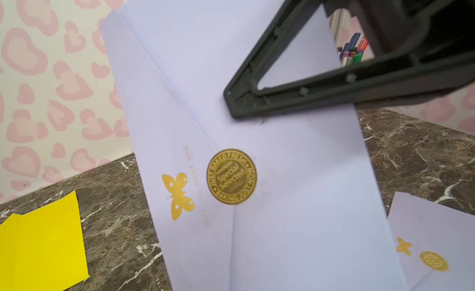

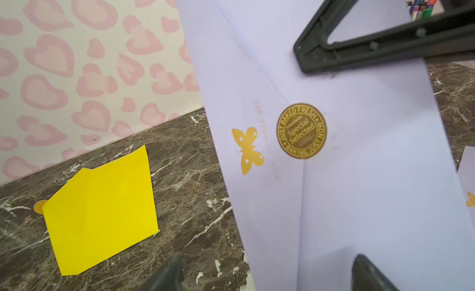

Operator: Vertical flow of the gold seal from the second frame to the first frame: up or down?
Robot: down
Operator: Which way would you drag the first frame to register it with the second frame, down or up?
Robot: up
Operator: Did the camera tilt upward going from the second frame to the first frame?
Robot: yes
